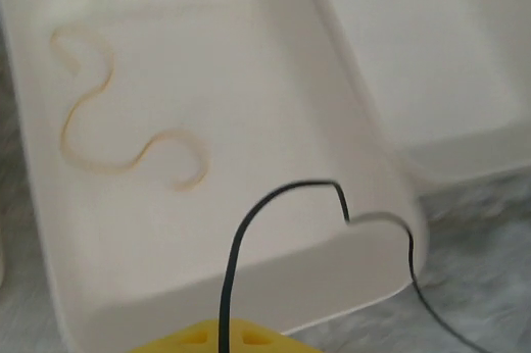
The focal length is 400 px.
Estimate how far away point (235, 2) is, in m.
0.427
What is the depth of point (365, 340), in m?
0.331
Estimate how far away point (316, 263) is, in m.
0.341
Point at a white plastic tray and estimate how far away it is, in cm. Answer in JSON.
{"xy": [214, 31], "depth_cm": 41.2}
